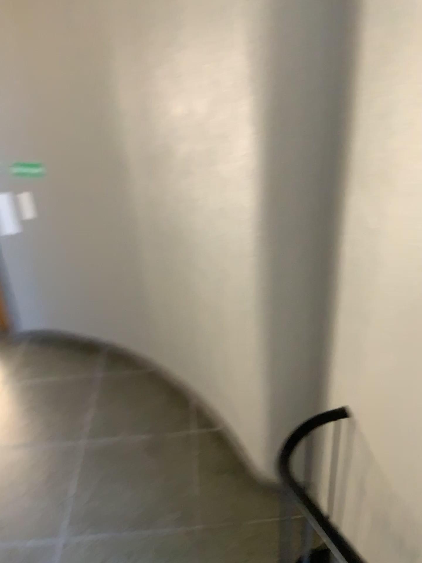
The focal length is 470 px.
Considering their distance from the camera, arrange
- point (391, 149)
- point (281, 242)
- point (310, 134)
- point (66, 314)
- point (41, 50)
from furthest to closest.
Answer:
point (66, 314)
point (41, 50)
point (281, 242)
point (310, 134)
point (391, 149)

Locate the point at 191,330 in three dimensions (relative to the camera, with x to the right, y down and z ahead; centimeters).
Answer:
(-12, 35, 305)

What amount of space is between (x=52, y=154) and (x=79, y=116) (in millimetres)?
426

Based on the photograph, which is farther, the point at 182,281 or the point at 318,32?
the point at 182,281

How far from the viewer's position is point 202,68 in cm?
211

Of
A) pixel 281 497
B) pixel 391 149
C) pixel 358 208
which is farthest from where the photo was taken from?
pixel 281 497

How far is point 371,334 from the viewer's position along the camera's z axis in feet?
5.18

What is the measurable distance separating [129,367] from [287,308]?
1954 millimetres

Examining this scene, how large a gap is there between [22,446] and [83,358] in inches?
36.9

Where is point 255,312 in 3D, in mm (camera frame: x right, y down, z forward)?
(216, 177, 2264)

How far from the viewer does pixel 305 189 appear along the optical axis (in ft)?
6.22

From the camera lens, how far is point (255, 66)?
178 centimetres

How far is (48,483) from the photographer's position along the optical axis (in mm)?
2773

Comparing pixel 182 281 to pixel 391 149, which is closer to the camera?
pixel 391 149

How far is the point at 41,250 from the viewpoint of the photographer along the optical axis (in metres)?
3.83

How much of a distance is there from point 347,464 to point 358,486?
12cm

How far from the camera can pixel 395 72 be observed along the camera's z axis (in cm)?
127

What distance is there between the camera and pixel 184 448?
2945 mm

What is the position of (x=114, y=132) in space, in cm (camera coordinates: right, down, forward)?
(-59, -89, 291)

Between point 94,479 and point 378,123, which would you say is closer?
point 378,123

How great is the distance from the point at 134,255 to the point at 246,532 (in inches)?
72.3

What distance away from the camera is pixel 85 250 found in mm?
3578

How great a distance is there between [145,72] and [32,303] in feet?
7.81
